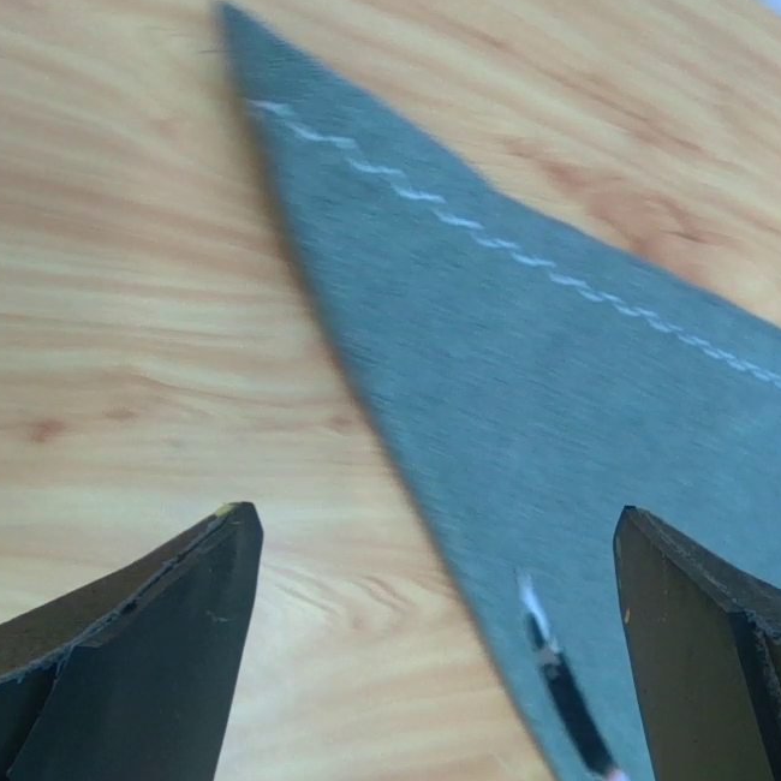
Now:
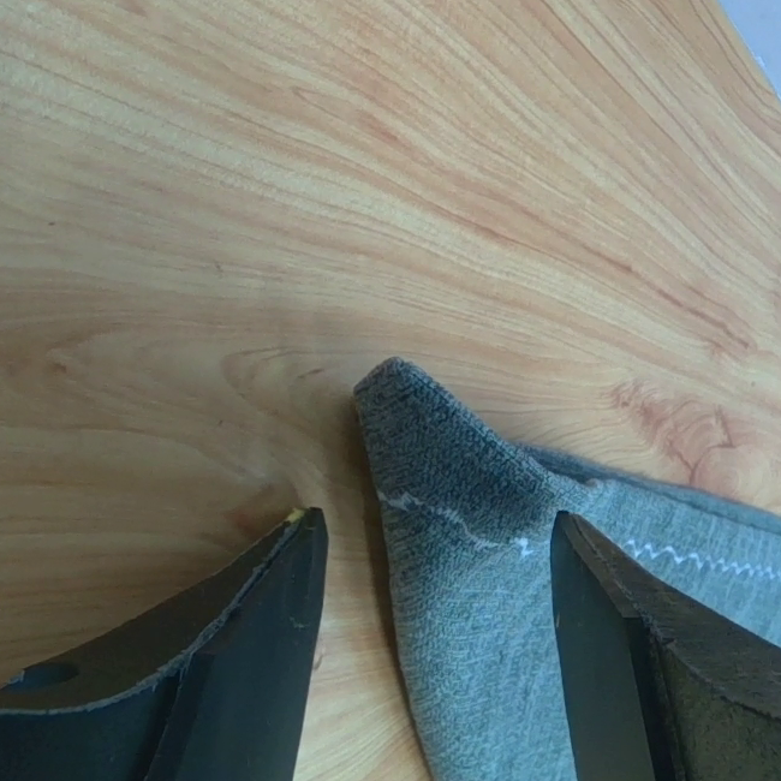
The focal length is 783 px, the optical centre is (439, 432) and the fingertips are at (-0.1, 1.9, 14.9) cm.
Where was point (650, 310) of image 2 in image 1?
[539, 85]
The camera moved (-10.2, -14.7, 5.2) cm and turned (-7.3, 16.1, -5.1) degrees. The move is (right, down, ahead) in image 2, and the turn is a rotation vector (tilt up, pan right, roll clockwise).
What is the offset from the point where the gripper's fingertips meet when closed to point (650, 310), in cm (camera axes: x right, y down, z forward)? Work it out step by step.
Match in image 1: (539, 85)
Lens distortion: small
Corrected for the turn = (539, 85) rotated by (7.3, -16.1, 5.1) degrees = (354, -41)
Parallax in y = -41 − 310 = -351 px
Pixels from centre = -41 − 432 = -473 px
Depth = (focal length × move down − pixels from centre × move ahead) / parallax = (783 × (-14.7) − (-473) × 5.2) / (-351) = (-11510.1 − (-2459.6)) / (-351) = -9050.5 / (-351) = 25.8 cm
Right of the camera = (x − centre x) × depth / focal length = (650 − 439) × 25.8 / 783 = 7.0 cm
Down from the camera = (y − centre y) × depth / focal length = (310 − 432) × 25.8 / 783 = -4.0 cm
Offset = (right, down, depth) − fingertips = (7.0, -4.0, 25.8) − (-0.1, 1.9, 14.9) = (7.1, -5.9, 10.9) cm
Would the fingertips close on that exact spot? no
